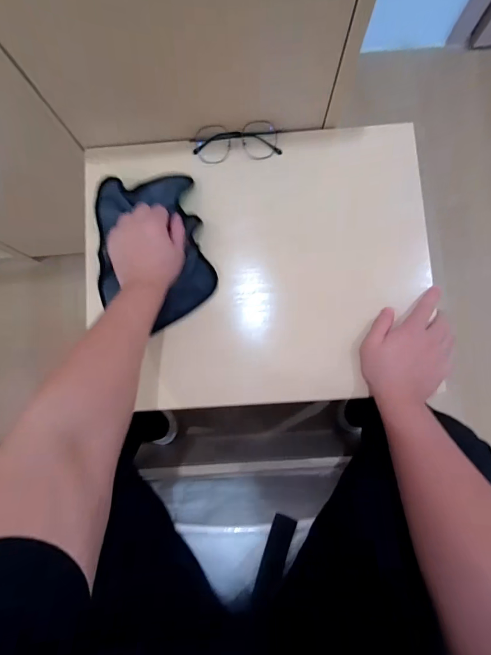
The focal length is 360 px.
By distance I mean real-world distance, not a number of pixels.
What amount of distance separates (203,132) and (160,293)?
252 millimetres

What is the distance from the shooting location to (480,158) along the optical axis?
1.13 metres

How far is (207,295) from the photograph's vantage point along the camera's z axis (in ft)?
1.69

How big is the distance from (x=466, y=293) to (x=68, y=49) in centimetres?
127.9

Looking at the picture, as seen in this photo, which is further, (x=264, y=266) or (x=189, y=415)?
(x=189, y=415)

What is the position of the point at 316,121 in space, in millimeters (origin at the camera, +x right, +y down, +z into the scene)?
(104, -302, 524)

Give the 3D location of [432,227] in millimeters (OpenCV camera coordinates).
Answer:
(635, -339, 1206)

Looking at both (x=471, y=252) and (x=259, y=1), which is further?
(x=471, y=252)

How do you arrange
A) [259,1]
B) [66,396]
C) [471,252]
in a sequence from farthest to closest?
[471,252]
[259,1]
[66,396]

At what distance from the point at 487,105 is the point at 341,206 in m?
0.98

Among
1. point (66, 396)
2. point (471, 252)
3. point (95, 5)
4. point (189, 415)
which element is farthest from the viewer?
point (471, 252)

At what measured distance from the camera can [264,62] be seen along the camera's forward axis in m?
0.47

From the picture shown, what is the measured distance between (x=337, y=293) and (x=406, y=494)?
268 millimetres

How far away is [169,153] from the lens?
53.7 cm

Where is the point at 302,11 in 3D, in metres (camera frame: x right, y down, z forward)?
(0.071, -0.392, 0.442)

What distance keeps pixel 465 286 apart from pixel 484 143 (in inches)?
17.60

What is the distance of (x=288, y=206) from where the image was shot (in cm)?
52.3

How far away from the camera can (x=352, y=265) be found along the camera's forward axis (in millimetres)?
517

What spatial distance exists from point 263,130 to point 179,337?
327 millimetres

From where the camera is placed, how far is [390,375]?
450 mm

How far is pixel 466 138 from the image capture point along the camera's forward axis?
111.7 cm

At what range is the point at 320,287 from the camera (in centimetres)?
52.1
